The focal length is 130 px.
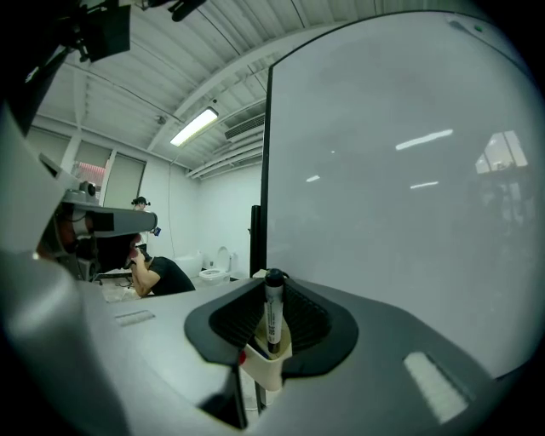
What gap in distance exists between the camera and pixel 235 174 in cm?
310.1

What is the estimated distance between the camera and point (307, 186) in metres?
0.21

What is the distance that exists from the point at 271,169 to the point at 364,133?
18.9 cm

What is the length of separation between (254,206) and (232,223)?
294.1 cm

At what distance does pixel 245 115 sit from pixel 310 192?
232.4 centimetres

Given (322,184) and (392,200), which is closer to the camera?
(392,200)

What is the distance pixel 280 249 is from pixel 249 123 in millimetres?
2209

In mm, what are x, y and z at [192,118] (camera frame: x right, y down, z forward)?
(-1458, -1728, 1728)

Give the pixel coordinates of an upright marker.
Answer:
(272, 311)

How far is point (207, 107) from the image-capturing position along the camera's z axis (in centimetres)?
131.4

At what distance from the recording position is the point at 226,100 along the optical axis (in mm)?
1465

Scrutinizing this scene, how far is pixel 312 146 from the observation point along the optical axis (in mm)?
212

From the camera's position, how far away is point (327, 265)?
0.18m

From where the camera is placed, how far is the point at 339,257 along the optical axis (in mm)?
172

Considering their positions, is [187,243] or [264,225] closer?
[264,225]

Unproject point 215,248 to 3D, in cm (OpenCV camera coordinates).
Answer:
(-159.3, 89.0, 328.7)

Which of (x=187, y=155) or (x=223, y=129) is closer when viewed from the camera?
(x=223, y=129)

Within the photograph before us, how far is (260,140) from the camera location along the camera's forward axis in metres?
2.08
